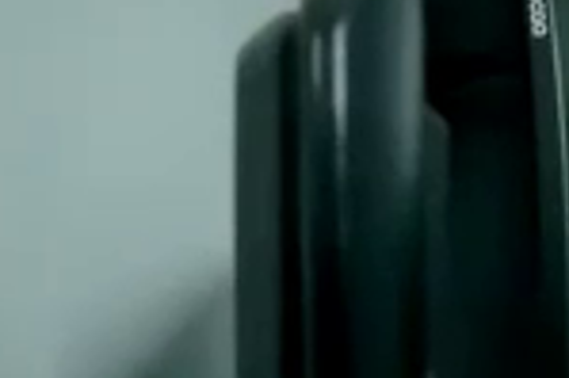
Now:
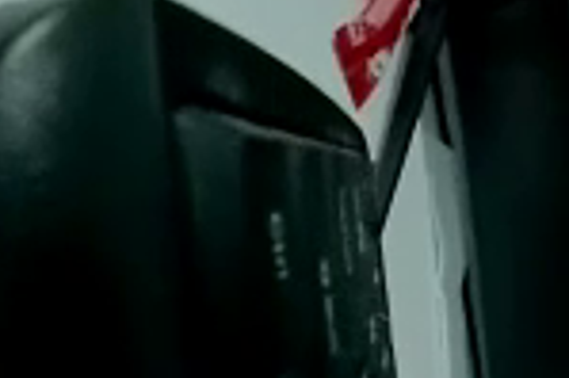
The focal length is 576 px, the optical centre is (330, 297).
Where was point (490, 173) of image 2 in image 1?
[456, 234]
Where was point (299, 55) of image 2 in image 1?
hidden
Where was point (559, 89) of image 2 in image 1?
[524, 161]
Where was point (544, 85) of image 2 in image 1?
[510, 156]
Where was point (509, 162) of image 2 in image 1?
[472, 225]
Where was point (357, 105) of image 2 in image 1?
hidden
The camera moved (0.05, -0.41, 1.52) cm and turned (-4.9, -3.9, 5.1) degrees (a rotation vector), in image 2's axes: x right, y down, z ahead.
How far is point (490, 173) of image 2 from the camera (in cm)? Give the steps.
Match in image 1: (456, 234)
Lens distortion: small
With the camera's turn undone = (456, 234) rotated by (4.9, 3.9, -5.1) degrees = (491, 169)
Parallax in y = 169 - 173 = -4 px, too small to triangulate
Depth ~ 42.4 cm
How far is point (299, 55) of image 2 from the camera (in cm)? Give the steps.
Match in image 1: hidden, so can't triangulate
Depth ~ 22.0 cm
